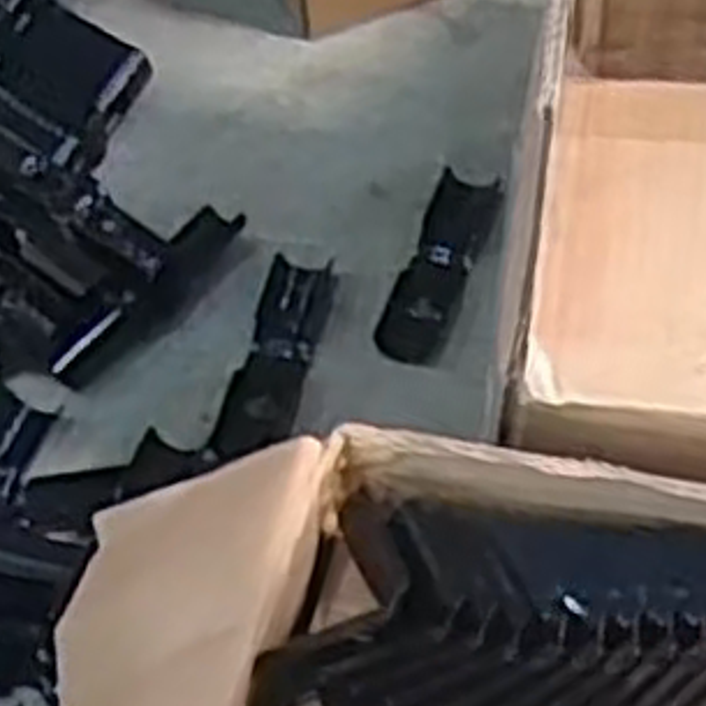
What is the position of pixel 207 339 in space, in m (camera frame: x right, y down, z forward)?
(-0.075, -0.007, 0.768)

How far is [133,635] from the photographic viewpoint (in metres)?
0.567

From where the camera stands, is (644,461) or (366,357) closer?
(644,461)

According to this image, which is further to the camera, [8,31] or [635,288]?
[8,31]

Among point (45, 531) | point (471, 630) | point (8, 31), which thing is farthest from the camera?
point (8, 31)

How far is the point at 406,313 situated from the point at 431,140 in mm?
132

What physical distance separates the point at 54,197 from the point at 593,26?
0.293 meters

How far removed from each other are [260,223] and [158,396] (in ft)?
0.408

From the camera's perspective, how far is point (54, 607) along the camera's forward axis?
65.7 centimetres

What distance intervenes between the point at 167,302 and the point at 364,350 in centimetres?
10.6

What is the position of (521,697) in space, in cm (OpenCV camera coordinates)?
(6.1, 12.5, 53.8)

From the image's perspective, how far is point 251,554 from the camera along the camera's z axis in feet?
1.820

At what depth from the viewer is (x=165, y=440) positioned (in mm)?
739

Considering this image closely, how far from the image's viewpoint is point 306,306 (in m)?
0.796

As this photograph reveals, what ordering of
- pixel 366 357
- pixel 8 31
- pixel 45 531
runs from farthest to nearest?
pixel 8 31 > pixel 366 357 > pixel 45 531

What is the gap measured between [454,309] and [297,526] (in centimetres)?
25.2

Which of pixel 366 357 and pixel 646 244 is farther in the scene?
pixel 366 357

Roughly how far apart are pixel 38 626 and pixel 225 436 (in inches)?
5.45

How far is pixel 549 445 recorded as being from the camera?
59.0 centimetres

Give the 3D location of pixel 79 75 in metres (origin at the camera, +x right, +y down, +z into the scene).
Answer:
(-0.156, -0.159, 0.866)

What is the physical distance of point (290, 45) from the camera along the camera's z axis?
0.918 meters

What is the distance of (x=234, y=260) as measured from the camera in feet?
2.626

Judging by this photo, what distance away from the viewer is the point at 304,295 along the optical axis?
80.0 cm
